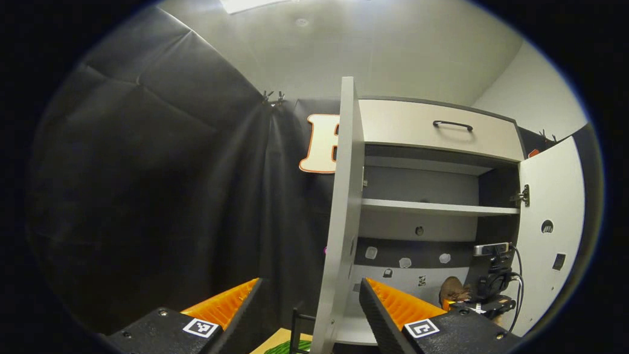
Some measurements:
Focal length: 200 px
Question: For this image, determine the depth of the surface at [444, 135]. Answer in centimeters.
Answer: About 42.3 centimeters from the camera.

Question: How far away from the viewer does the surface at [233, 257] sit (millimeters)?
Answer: The camera is 609 millimeters from the surface at [233, 257].

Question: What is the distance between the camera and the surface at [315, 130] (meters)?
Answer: About 0.907 meters from the camera.

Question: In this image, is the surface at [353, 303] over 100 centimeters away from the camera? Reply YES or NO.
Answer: NO

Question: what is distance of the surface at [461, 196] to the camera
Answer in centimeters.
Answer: It's about 59.5 centimeters away.

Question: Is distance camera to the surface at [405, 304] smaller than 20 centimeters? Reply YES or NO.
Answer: YES

